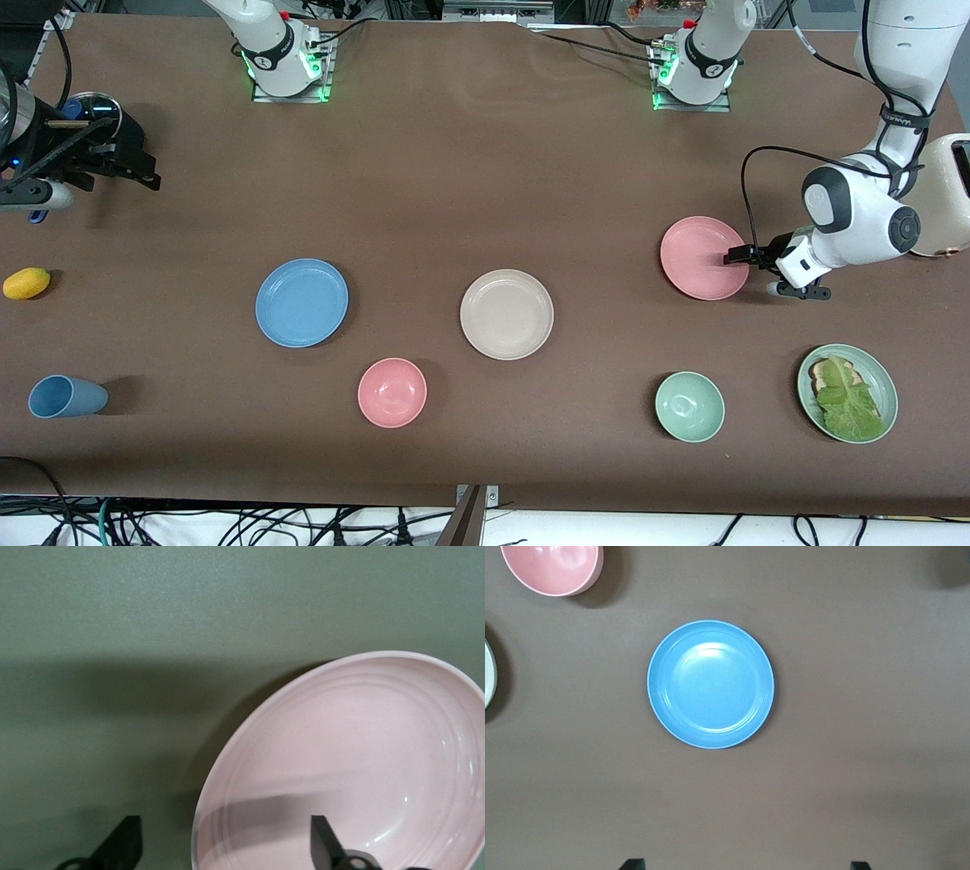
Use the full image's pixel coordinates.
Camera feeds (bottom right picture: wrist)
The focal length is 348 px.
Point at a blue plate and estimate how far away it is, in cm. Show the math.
Position in the image: (710, 683)
Endpoints: (646, 684), (775, 684)
Apparent size = 775 - 646 = 129 px
Actual size: about 20.1 cm
Distance from the camera = focal length * actual size / apparent size = 348 * 20.1 / 129 = 54.2 cm
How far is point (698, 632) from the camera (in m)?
0.54
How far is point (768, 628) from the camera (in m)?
0.54
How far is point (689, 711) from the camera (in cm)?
56.5
